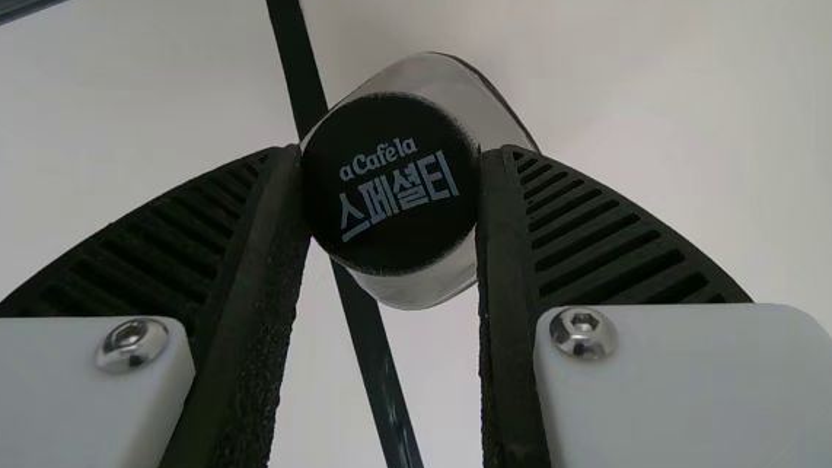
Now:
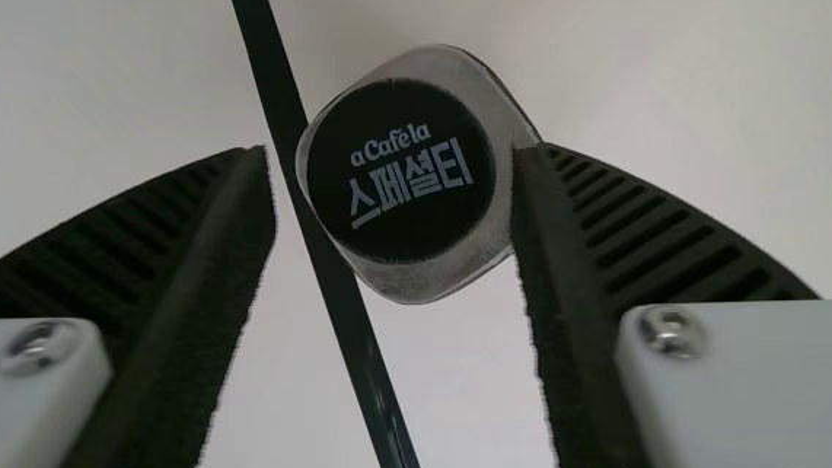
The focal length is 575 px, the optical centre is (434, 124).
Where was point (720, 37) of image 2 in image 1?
[723, 93]
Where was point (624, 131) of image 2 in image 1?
[630, 175]
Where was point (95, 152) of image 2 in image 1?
[140, 165]
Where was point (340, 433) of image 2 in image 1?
[353, 441]
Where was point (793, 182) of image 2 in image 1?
[784, 231]
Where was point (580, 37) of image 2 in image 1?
[595, 86]
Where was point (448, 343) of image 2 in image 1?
[458, 362]
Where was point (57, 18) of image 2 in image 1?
[112, 39]
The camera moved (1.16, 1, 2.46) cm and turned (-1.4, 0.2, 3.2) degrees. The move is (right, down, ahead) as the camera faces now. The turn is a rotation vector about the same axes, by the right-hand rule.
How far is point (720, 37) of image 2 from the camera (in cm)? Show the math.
Match in image 1: (723, 93)
Lens distortion: small
With the camera's turn undone = (723, 93) rotated by (1.4, -0.2, -3.2) degrees = (718, 63)
Parallax in y = 63 − 37 = 26 px
Pixels from centre = 63 − 124 = -61 px
Depth = (focal length × move down − pixels from centre × move ahead) / parallax = (575 × 1 − (-61) × 2.46) / 26 = (575 − (-150.06)) / 26 = 725.06 / 26 = 27.9 cm
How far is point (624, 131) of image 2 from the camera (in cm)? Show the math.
Match in image 1: (630, 175)
Lens distortion: small
With the camera's turn undone = (630, 175) rotated by (1.4, -0.2, -3.2) degrees = (630, 150)
Parallax in y = 150 − 131 = 19 px
Pixels from centre = 150 − 124 = 26 px
Depth = (focal length × move down − pixels from centre × move ahead) / parallax = (575 × 1 − 26 × 2.46) / 19 = (575 − 63.96) / 19 = 511.04 / 19 = 26.9 cm
